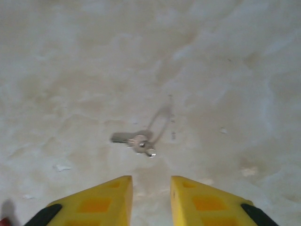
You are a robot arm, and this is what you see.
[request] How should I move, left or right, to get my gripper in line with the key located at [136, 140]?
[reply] That's left.
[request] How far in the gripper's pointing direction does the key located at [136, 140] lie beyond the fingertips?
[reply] About 6.7 centimetres.
